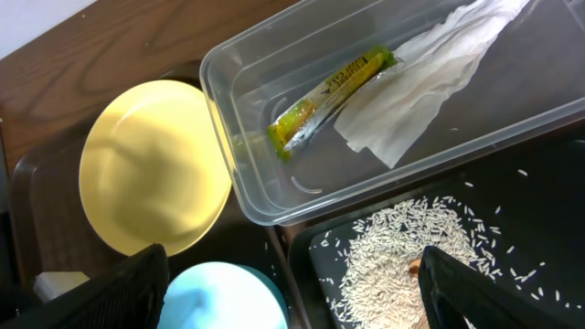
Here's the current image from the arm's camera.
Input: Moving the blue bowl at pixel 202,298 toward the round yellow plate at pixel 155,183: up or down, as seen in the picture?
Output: up
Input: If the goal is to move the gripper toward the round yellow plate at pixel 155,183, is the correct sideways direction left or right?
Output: left
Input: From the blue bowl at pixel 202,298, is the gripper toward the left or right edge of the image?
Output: right
